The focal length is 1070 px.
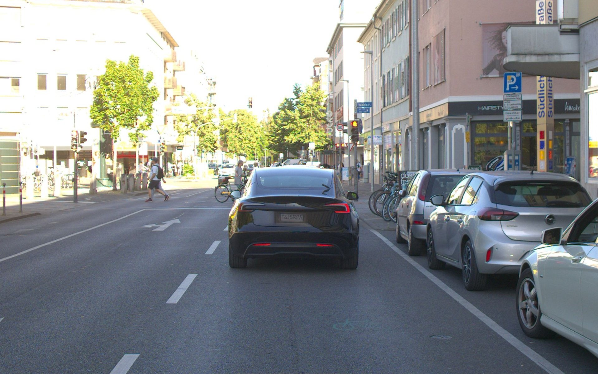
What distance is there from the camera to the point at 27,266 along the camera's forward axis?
15806 mm

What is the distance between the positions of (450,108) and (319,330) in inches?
1375

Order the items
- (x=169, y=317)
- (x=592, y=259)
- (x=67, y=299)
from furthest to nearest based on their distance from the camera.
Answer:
1. (x=67, y=299)
2. (x=169, y=317)
3. (x=592, y=259)

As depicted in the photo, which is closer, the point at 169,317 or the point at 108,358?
the point at 108,358

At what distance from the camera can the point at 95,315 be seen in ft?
35.0

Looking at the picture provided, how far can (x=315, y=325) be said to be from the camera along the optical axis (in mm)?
10220

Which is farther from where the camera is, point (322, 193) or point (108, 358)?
point (322, 193)

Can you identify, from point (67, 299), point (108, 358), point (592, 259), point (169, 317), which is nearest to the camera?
point (592, 259)

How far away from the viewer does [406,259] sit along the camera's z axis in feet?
55.6

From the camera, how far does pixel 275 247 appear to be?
14.2m

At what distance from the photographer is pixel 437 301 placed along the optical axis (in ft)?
39.2

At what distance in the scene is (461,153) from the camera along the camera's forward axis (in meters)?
42.3

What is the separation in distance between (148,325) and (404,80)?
5242 centimetres

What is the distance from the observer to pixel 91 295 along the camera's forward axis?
40.0ft

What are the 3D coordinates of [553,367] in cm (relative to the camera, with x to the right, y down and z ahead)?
(197, 141, 822)

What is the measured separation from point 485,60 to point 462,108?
2083 mm

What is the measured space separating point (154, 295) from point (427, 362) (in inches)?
180

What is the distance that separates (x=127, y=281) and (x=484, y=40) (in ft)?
100

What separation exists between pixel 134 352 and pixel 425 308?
3.80 metres

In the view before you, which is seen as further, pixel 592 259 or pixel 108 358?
pixel 108 358

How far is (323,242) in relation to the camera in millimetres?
14222

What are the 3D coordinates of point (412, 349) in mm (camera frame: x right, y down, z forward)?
(957, 1373, 8865)

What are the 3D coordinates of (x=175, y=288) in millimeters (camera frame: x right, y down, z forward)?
(-1468, 1262, 12928)
